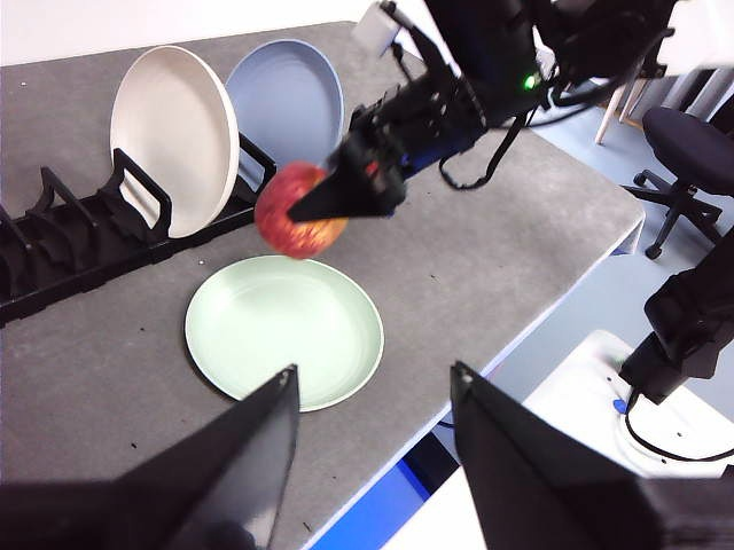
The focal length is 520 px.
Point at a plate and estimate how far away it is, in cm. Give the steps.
Location: (284, 328)
Edges: (186, 313), (383, 350)
Size in the image = √((383 − 186)² + (350 − 313)²) = 200 px
Physical size ≈ 20.3 cm
Depth = focal length × physical size ÷ size in the image = 520 × 20.3 ÷ 200 = 52.8 cm
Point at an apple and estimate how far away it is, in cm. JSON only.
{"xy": [281, 221], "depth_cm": 43.7}
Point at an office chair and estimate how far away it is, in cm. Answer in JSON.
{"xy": [694, 150], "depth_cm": 198.6}
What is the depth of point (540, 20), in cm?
34.6
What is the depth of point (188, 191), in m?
0.574
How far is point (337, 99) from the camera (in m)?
0.639
